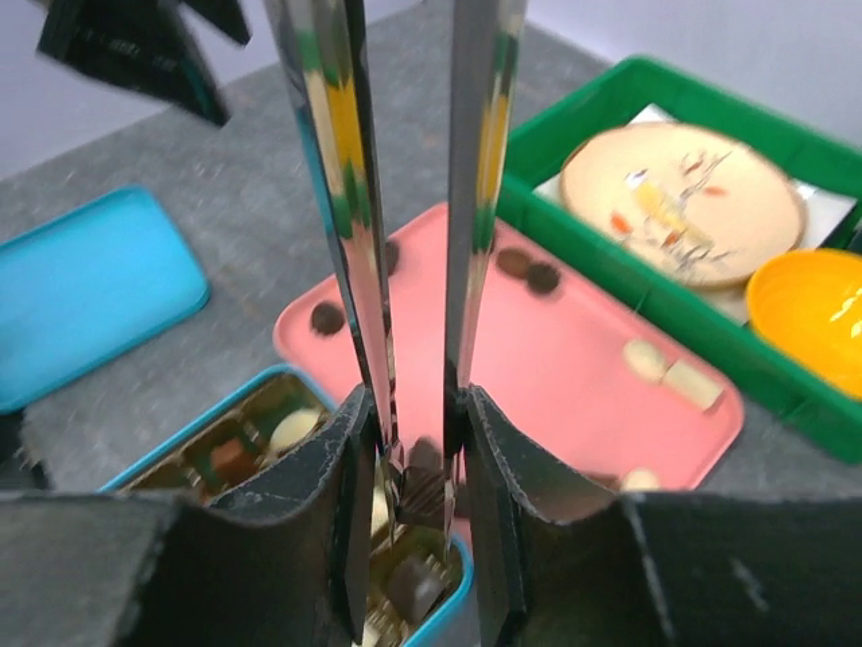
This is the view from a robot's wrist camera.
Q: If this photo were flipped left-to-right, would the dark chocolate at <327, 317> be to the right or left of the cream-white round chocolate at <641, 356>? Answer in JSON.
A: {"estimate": "right"}
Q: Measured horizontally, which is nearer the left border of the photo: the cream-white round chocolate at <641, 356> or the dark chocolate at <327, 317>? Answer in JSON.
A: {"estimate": "the dark chocolate"}
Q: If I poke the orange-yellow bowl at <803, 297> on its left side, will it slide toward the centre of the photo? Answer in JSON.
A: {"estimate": "no"}
